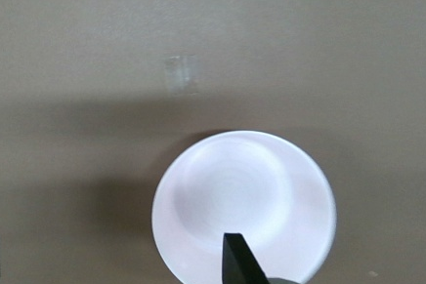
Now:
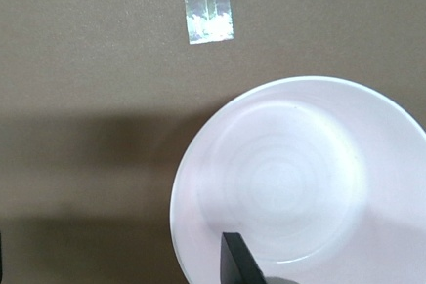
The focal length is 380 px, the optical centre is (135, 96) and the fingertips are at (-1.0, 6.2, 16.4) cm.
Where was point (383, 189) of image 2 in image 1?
[302, 203]
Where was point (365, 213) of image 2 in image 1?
[290, 216]
